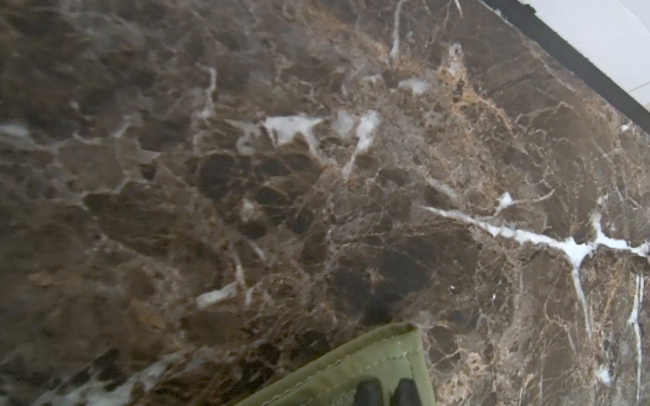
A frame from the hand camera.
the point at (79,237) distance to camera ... 10.4 cm
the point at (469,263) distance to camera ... 14.7 cm
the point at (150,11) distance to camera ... 11.3 cm
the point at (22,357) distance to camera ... 9.8 cm
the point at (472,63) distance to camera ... 15.6 cm
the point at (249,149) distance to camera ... 12.0 cm
